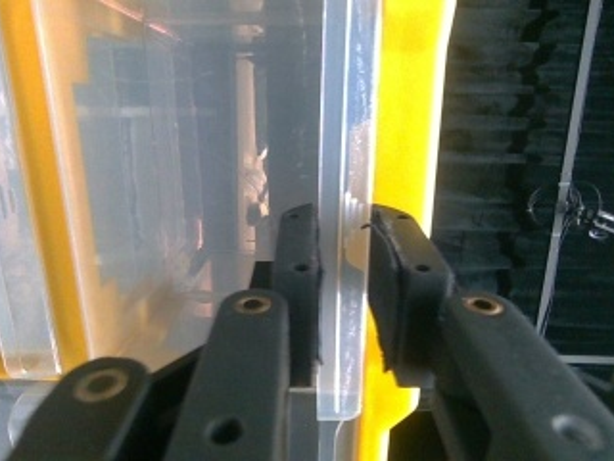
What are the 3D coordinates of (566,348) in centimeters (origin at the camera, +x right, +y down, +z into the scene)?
(128.8, 58.4, 204.2)

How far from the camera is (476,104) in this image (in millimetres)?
1815

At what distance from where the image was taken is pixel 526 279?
6.432 ft

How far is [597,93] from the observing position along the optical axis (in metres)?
1.797

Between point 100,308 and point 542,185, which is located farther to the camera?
point 542,185

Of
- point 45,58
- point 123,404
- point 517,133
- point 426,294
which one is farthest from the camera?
point 517,133

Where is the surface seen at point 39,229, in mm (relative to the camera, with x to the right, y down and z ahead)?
(-77, 0, 120)

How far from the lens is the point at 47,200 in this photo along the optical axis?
0.386ft

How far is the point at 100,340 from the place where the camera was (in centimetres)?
12.4

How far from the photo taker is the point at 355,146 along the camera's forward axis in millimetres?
88

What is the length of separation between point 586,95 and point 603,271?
0.824 metres

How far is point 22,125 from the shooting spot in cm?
11.2

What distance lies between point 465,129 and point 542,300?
0.900 meters

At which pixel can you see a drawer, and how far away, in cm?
(340,145), 8.9 cm

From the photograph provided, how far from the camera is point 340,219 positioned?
91mm

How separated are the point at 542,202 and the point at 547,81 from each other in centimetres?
52.9

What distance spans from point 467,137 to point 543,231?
1.873ft

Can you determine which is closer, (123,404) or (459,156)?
(123,404)
